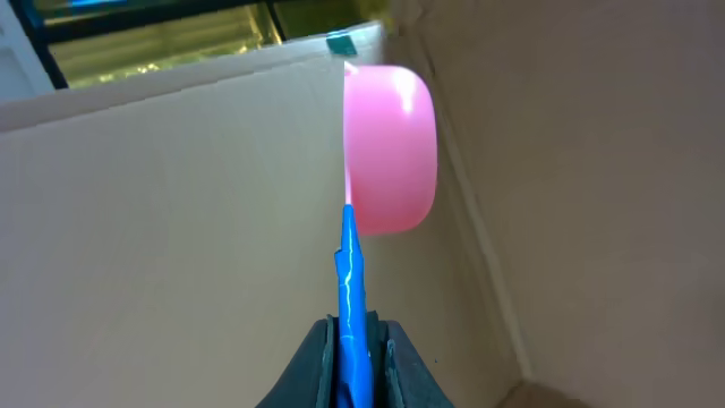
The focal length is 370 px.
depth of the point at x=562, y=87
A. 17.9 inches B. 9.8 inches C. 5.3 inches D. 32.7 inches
A. 17.9 inches
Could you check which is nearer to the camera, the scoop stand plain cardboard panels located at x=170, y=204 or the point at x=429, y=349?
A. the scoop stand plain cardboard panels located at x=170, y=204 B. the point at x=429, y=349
A. the scoop stand plain cardboard panels located at x=170, y=204
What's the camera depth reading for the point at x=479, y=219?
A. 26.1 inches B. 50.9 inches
A. 26.1 inches
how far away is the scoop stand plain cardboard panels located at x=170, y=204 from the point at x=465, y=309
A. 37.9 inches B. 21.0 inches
B. 21.0 inches
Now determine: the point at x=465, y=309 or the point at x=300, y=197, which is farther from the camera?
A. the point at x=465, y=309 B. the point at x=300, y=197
A. the point at x=465, y=309
